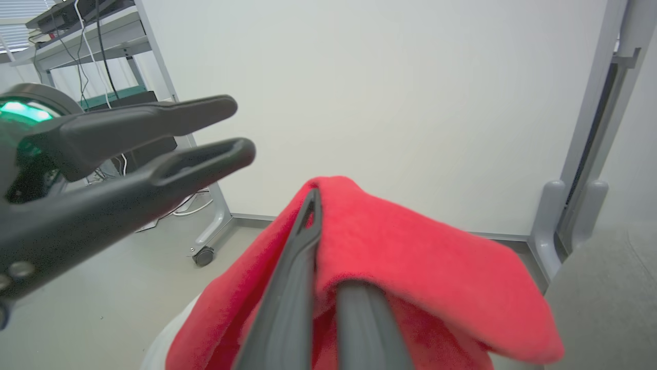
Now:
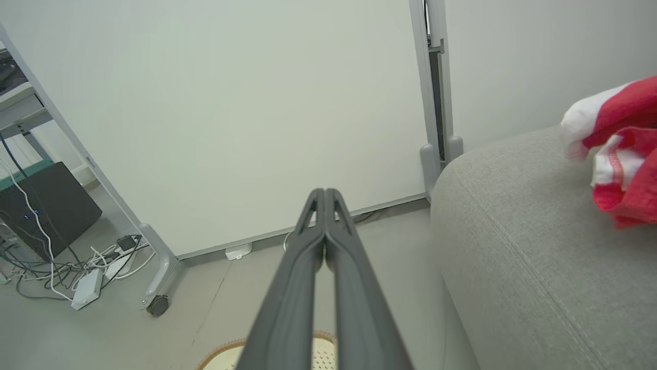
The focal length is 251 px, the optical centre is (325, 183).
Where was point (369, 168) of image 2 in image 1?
[469, 187]
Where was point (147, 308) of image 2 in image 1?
[193, 256]
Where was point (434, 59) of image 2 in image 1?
[612, 73]
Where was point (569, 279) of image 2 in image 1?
out of view
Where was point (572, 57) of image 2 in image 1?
out of view
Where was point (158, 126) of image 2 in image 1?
[248, 80]
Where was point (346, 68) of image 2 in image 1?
[488, 57]
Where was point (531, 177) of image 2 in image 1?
out of view
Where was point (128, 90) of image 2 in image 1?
[227, 33]
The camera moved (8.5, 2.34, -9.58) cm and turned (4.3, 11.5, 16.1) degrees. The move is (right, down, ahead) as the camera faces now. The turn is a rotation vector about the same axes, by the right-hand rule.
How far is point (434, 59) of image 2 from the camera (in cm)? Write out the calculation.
In image 1: (612, 73)
Lens distortion: too large to triangulate
Depth by eye ~ 61.3 cm
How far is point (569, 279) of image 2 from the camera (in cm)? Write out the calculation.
In image 1: out of view, so can't triangulate
Depth by eye ~ 20.2 cm
